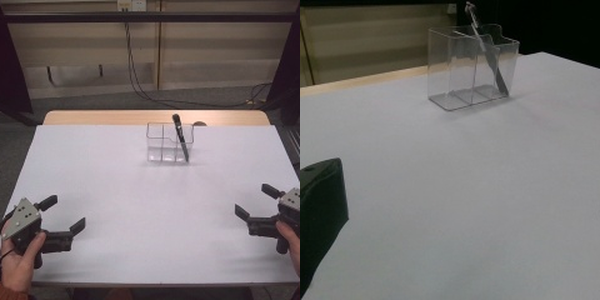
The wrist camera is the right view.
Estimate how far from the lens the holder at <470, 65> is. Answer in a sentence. The range from the camera to the holder at <470, 65> is 36.4 centimetres.
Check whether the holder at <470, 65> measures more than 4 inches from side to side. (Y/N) Y
